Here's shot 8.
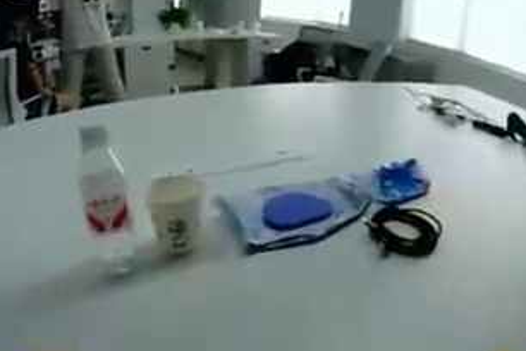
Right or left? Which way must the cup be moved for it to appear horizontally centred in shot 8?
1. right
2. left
1.
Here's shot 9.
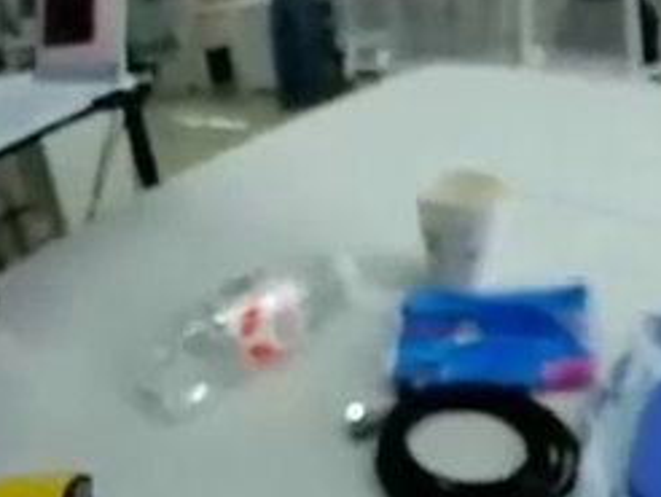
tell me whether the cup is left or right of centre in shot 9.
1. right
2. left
1.
